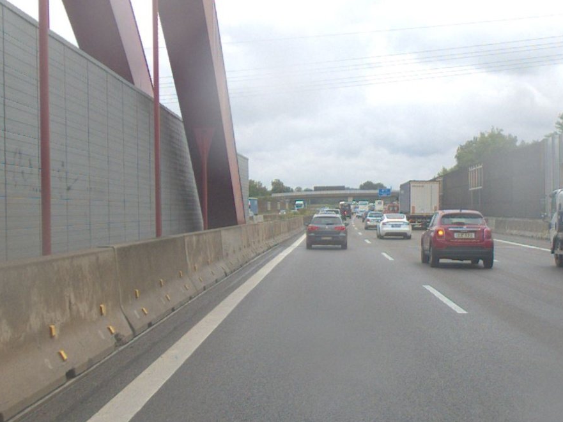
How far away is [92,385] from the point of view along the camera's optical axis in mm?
9181

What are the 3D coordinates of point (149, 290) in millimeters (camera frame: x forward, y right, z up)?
(13697, -1729, -1003)

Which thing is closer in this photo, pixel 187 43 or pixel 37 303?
pixel 37 303

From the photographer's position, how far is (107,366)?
10.1 meters

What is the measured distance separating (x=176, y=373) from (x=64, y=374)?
4.56 feet

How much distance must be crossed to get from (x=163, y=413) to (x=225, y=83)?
26.8m

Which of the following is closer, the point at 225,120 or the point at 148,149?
the point at 148,149

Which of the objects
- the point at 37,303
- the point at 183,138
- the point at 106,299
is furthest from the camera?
the point at 183,138

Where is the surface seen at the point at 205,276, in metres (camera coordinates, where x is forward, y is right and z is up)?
(19.38, -1.42, -1.17)

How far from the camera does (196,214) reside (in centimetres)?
4078

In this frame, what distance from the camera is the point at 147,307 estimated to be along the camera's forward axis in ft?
43.6

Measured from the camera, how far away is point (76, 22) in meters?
29.4

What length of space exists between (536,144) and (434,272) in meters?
49.5

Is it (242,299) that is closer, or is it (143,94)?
(242,299)

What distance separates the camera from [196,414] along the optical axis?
777 cm

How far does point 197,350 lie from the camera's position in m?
11.4

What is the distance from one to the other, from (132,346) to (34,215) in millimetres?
7287

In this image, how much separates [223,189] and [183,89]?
597 centimetres

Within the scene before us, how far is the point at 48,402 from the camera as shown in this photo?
26.7 ft

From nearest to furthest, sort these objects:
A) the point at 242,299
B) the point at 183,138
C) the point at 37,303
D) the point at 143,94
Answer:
the point at 37,303
the point at 242,299
the point at 143,94
the point at 183,138

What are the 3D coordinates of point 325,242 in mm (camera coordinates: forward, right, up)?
(41273, 1762, -1212)

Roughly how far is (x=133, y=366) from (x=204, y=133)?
24.4 metres

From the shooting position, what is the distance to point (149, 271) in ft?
45.5
